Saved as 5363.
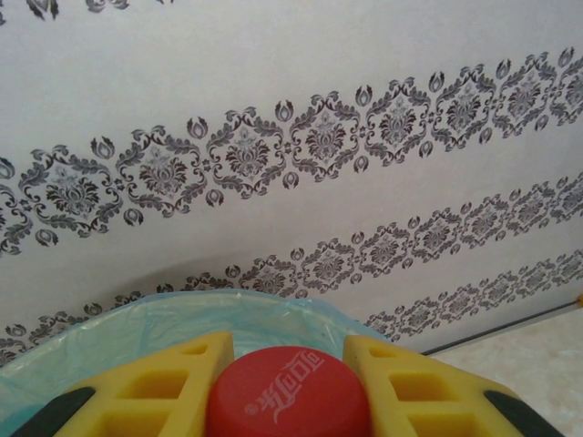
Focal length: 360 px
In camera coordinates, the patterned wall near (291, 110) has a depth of 247 mm.
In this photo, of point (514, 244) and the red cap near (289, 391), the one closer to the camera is the red cap near (289, 391).
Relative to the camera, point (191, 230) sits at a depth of 280 mm.
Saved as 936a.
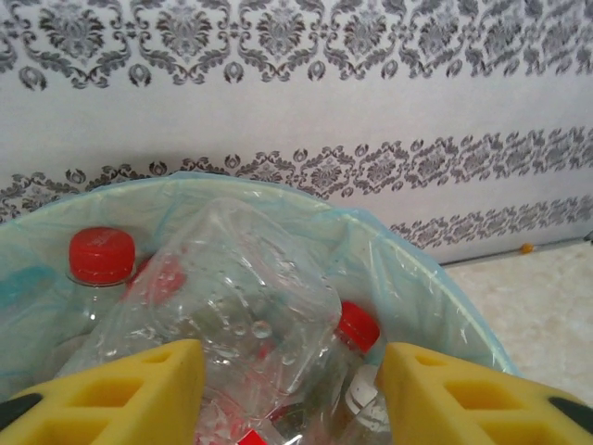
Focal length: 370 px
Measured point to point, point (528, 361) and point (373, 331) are 401 mm apart.
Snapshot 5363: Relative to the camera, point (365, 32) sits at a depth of 231 mm.
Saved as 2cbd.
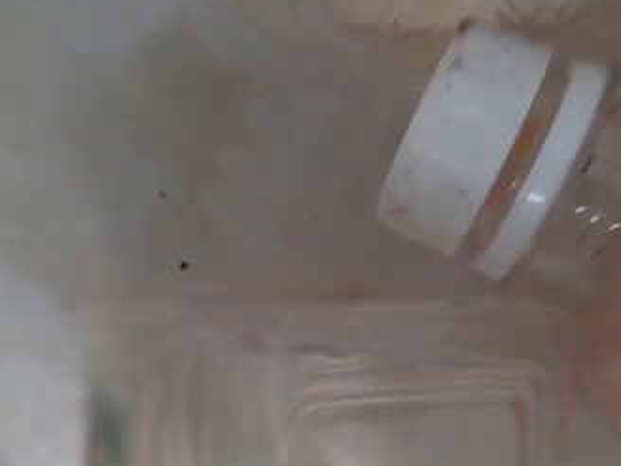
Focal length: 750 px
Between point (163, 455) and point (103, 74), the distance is 75 mm.
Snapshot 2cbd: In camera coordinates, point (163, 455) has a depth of 143 mm.
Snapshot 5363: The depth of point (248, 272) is 323 mm.
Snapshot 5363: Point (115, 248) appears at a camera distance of 268 mm.
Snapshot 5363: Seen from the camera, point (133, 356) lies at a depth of 211 mm.
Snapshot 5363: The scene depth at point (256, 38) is 215 mm.
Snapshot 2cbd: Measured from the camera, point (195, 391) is 142 mm away.
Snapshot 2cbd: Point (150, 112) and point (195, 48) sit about 15 mm from each other.
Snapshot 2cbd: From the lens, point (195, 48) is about 144 mm away.
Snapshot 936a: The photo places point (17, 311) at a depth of 187 mm.
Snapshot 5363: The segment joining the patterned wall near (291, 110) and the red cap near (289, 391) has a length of 209 mm.
